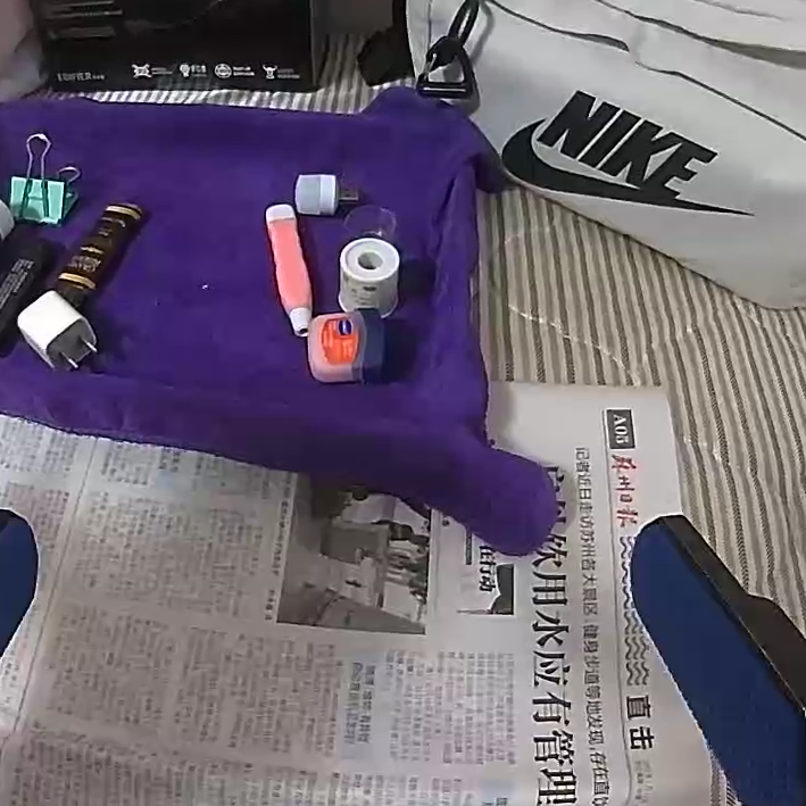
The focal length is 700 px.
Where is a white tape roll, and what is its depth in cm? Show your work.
Pixel: (367, 264)
Endpoints: (368, 309), (370, 236)
Size in pixels = sqrt((370 - 368)^2 + (309 - 236)^2) = 73 px
Real size ≈ 3.7 cm
Distance from the camera = focal length * real size / size in pixels = 700 * 3.7 / 73 = 35.5 cm
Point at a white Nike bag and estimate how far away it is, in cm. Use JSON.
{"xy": [664, 58], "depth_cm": 31.5}
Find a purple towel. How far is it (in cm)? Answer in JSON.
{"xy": [204, 366], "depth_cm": 33.6}
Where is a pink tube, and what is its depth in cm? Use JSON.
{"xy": [285, 243], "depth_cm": 36.9}
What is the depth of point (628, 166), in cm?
34.4
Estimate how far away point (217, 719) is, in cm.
23.4
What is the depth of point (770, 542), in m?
0.270
